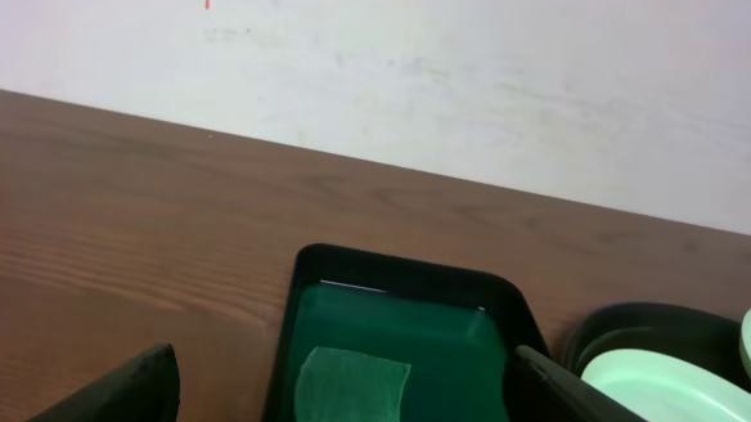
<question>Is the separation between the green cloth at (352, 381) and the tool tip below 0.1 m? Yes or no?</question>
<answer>no</answer>
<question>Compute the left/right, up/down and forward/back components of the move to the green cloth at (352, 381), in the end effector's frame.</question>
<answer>right by 0.006 m, down by 0.125 m and forward by 0.111 m</answer>
